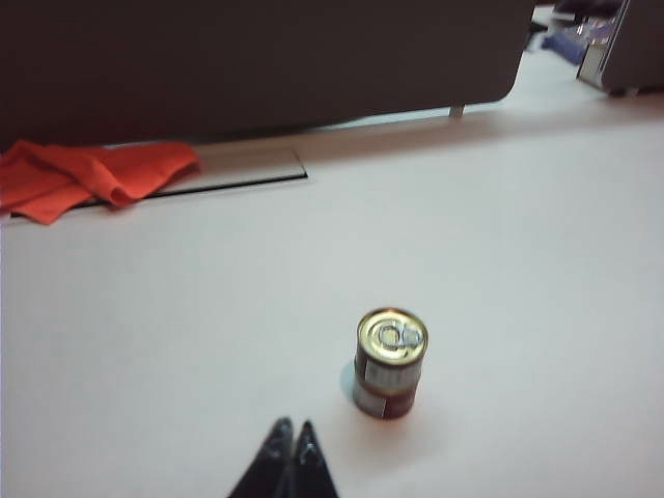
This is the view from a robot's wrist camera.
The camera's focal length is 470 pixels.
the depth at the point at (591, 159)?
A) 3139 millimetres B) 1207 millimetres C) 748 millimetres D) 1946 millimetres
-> C
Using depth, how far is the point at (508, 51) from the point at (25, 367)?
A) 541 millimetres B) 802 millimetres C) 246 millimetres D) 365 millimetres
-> B
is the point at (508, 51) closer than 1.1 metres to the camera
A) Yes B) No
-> A
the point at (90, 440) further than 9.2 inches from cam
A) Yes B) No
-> A
